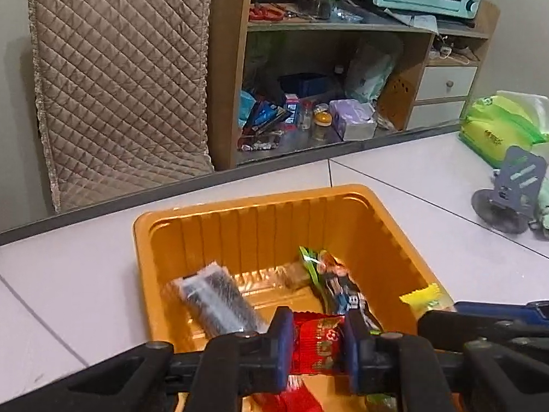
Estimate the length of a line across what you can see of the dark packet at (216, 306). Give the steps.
Real span ≈ 4.2 cm
Endpoints: (196, 321), (239, 291)
Apparent span = √((239 - 196)² + (321 - 291)²) = 52 px
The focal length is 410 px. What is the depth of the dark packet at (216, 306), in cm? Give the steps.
Distance = focal length × real span / apparent span = 410 × 4.2 / 52 = 33.1 cm
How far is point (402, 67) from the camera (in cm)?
118.1
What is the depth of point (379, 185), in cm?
50.9
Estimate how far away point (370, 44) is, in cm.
122.7
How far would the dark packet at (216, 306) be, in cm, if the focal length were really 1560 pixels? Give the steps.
Distance = focal length × real span / apparent span = 1560 × 4.2 / 52 = 126.0 cm
